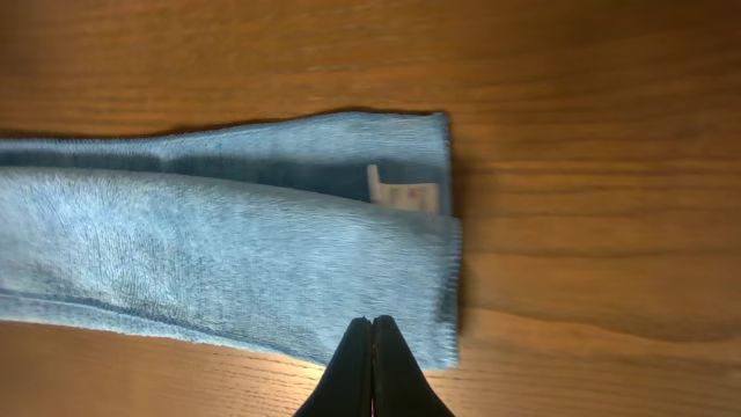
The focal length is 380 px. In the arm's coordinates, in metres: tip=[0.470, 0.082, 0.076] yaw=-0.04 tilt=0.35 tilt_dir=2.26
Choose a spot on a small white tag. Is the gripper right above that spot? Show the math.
Small white tag: at (415, 197)
Going straight down, the gripper lands at: (402, 268)
Offset right in the picture ≈ 0.002 m
Offset up in the picture ≈ 0.026 m
Picture right, in the arm's axes = (cos(yaw), sin(yaw)) = (cos(-0.04), sin(-0.04)) = (0.999, -0.040)
Picture up, in the arm's axes = (-sin(yaw), cos(yaw)) = (0.040, 0.999)
Move = offset right × picture right + offset up × picture up = 0.002 × (0.999, -0.040) + 0.026 × (0.040, 0.999) = (0.003, 0.026) m
Goal = tip + move = (0.470, 0.082) + (0.003, 0.026) = (0.473, 0.108) m
Distance to move = √(0.003² + 0.026²) = 0.026 m
Lined up (within 0.02 m)? 0.026 ≥ 0.02, so no
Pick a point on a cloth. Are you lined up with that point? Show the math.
Cloth: at (204, 236)
Going straight down, the gripper lands at: (402, 268)
Offset right in the picture ≈ -0.098 m
Offset up in the picture ≈ 0.005 m
Picture right, in the arm's axes = (cos(yaw), sin(yaw)) = (cos(-0.04), sin(-0.04)) = (0.999, -0.040)
Picture up, in the arm's axes = (-sin(yaw), cos(yaw)) = (0.040, 0.999)
Move = offset right × picture right + offset up × picture up = -0.098 × (0.999, -0.040) + 0.005 × (0.040, 0.999) = (-0.098, 0.009) m
Goal = tip + move = (0.470, 0.082) + (-0.098, 0.009) = (0.372, 0.091) m
Distance to move = √((-0.098)² + 0.009²) = 0.098 m
Lined up (within 0.02 m)? 0.098 ≥ 0.02, so no
